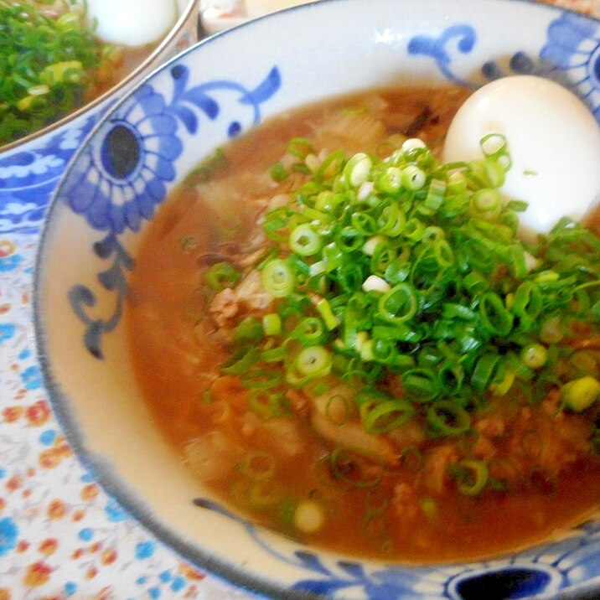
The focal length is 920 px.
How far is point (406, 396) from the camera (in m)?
0.249
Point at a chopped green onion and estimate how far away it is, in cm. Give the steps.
Position in the image: (278, 278)
Endpoints: (273, 259), (283, 297)
Size in the image = sqrt((283 - 273)^2 + (297 - 259)^2) = 39 px
Physical size ≈ 1.1 cm
Distance = focal length * physical size / size in the image = 920 * 1.1 / 39 = 25.9 cm
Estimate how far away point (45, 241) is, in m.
0.247
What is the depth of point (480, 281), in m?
0.248
